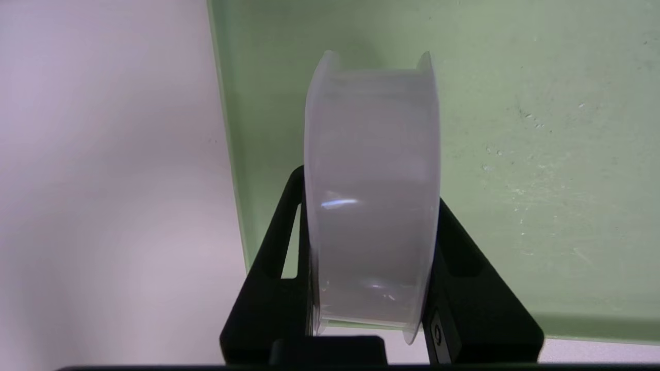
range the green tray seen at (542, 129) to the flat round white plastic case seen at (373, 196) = 113mm
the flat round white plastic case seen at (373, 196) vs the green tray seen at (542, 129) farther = the green tray
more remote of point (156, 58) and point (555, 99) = point (156, 58)
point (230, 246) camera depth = 221mm
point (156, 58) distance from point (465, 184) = 197mm
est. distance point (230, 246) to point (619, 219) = 224mm
